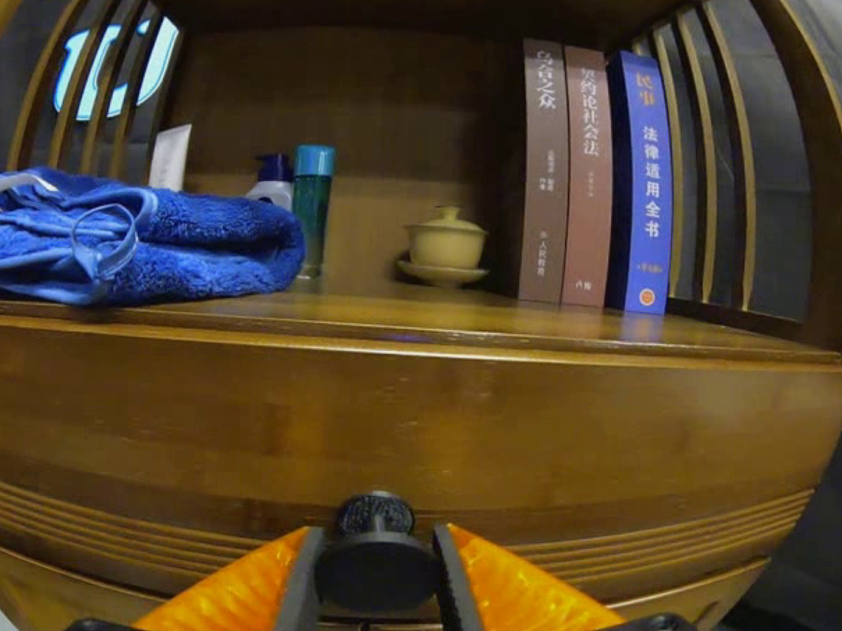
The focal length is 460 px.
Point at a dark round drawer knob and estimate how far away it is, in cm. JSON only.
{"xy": [375, 553], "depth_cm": 11.7}
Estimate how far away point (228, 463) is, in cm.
14.2
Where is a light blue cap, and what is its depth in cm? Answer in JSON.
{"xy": [316, 160], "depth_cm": 37.0}
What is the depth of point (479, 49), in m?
0.424
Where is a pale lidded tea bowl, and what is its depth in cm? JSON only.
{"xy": [446, 240], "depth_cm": 38.2}
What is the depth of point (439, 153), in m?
0.450
